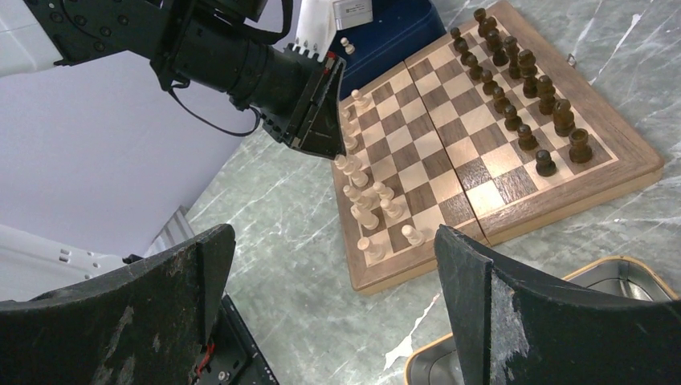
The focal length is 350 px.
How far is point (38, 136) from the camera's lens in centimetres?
52.4

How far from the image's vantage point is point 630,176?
271 mm

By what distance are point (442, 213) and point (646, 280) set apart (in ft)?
0.525

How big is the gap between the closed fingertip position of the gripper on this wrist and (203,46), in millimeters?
204

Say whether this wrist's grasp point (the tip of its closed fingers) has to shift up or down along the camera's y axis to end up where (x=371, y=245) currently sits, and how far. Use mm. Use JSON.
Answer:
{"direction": "down", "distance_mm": 36}

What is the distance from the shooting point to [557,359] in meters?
0.063

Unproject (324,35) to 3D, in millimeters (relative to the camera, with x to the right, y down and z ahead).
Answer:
(-20, -142, 318)

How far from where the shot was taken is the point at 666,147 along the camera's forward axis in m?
0.288

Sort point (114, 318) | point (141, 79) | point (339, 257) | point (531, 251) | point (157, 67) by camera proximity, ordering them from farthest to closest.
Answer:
point (141, 79), point (339, 257), point (531, 251), point (157, 67), point (114, 318)

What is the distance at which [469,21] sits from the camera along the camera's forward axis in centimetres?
45.1

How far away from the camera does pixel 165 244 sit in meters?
0.668

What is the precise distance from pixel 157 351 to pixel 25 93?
0.606m

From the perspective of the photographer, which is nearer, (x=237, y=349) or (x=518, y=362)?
(x=518, y=362)

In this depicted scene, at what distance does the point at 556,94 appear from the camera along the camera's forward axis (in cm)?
33.6

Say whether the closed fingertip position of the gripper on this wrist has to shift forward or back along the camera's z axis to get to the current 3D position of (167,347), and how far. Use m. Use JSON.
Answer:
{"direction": "back", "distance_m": 0.053}

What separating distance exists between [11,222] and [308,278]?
50.2cm

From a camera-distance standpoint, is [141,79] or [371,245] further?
[141,79]

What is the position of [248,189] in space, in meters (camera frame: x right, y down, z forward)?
(-0.169, -0.002, 0.599)

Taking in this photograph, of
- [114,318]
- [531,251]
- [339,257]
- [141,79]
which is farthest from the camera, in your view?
[141,79]

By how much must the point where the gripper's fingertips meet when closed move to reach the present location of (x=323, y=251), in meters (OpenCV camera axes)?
(-0.024, 0.058, 0.293)

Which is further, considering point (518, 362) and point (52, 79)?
point (52, 79)

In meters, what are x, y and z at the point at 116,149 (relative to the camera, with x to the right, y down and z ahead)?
(-0.395, -0.071, 0.591)

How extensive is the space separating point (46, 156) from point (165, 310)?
0.618 meters

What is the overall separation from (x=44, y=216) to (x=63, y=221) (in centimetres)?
2.8

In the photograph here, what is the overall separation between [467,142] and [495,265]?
0.295 metres

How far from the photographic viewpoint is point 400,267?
344 millimetres

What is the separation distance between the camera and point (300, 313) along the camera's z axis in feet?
1.367
